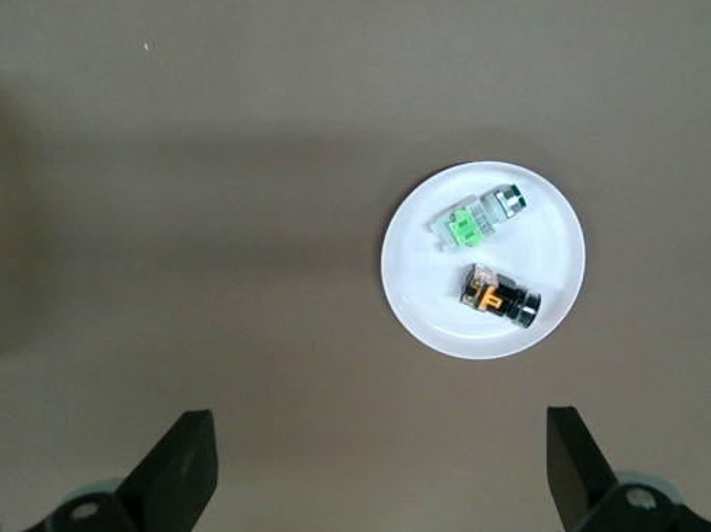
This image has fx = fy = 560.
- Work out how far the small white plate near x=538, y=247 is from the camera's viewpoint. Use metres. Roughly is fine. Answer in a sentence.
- The small white plate sits about 0.52m away.
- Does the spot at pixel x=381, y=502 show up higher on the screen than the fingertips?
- No.
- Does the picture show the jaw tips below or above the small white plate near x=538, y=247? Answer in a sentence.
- In the picture, the jaw tips are below the small white plate near x=538, y=247.
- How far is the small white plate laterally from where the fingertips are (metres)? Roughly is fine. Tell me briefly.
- 0.12m to the right or so.
